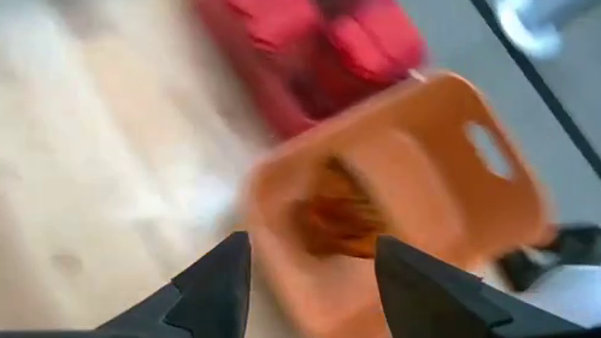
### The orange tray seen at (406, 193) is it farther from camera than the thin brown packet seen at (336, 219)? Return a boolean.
True

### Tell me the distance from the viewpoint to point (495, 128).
Approximately 285 millimetres.

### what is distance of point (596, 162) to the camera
Approximately 1551 millimetres.

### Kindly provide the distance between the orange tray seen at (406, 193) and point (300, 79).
Approximately 126 millimetres.

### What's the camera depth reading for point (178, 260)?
Approximately 258 millimetres.

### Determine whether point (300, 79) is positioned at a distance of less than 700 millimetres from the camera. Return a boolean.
True

